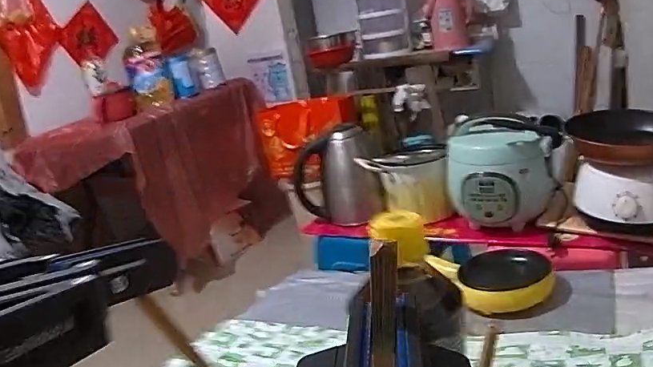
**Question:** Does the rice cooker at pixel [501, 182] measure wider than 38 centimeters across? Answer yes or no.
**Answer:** No

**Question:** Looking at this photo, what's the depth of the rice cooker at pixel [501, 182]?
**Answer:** Roughly 909 millimeters

